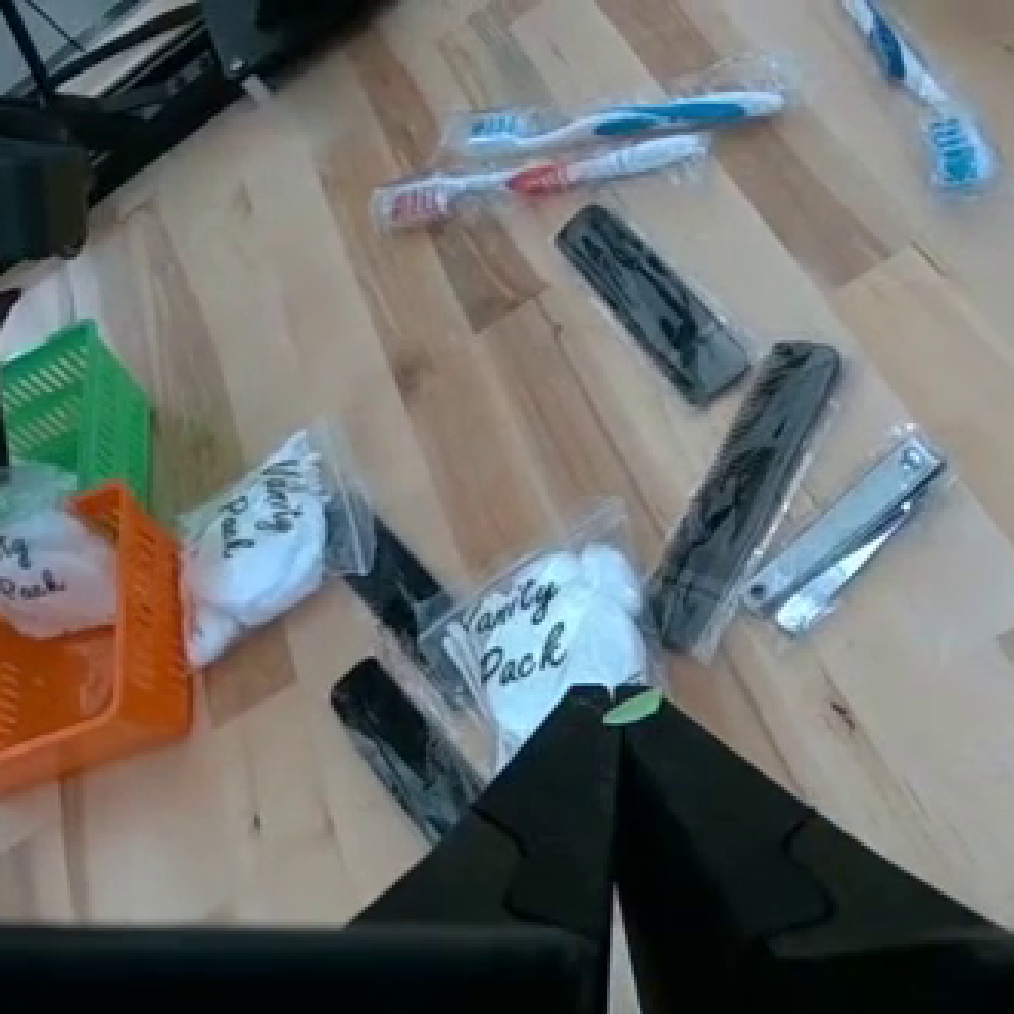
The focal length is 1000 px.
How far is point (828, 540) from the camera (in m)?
0.346
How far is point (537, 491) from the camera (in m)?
0.409
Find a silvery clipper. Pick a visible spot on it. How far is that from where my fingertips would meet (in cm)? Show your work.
Where the fingertips would meet: at (615, 725), depth ~ 10.9 cm
Silvery clipper: at (853, 531), depth ~ 34.3 cm
Forward = object depth - fingertip depth = 34.3 - 10.9 = 23.4 cm
Right of the fingertips ~ 10.5 cm
Down from the fingertips ~ -2.7 cm
Straight-line distance = sqrt(forward**2 + right**2 + down**2) = sqrt(23.4**2 + 10.5**2 + (-2.7)**2) = 25.8 cm
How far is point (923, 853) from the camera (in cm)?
29.7
